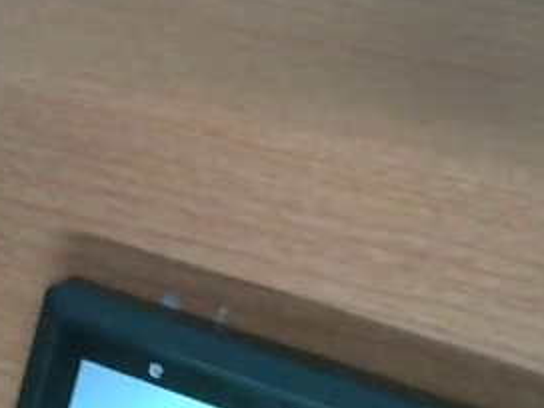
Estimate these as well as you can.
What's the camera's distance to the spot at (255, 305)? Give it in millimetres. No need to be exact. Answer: 182 mm
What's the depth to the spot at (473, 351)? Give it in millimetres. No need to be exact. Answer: 176 mm
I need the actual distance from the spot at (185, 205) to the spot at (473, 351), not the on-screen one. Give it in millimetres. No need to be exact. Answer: 71 mm
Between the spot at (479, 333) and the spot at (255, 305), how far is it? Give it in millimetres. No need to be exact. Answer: 48 mm
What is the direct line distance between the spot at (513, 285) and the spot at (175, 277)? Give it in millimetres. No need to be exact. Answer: 73 mm
